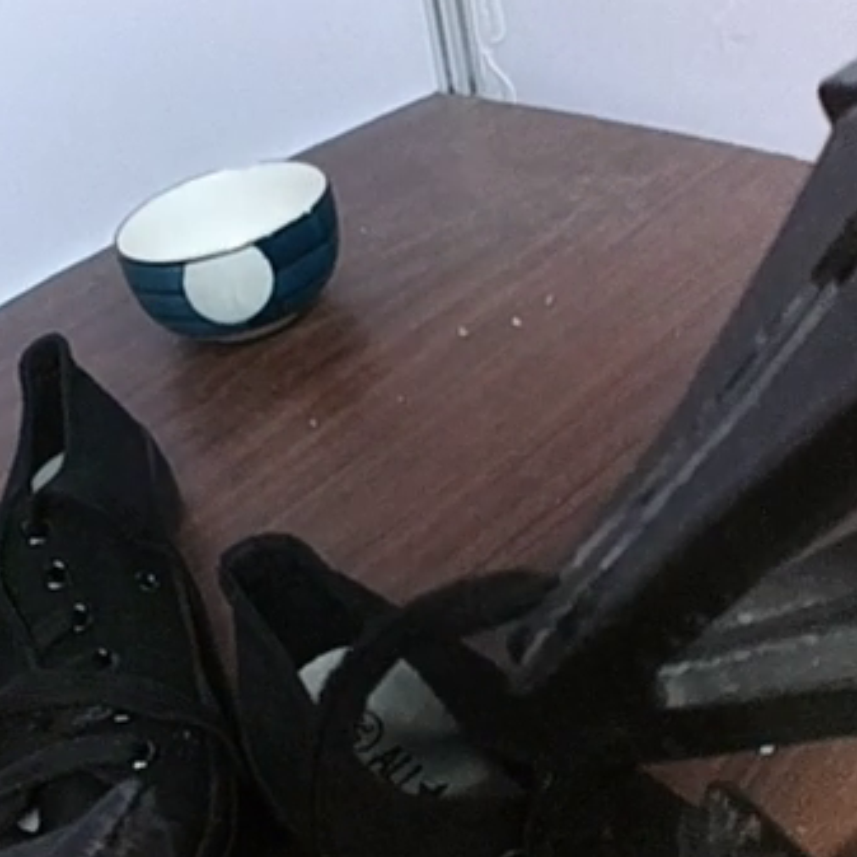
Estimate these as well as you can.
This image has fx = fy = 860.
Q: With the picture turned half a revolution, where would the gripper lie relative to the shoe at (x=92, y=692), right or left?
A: left
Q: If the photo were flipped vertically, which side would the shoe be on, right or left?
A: left
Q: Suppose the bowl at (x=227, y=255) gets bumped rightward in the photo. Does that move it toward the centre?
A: yes
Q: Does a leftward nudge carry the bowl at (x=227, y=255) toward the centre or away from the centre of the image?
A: away from the centre
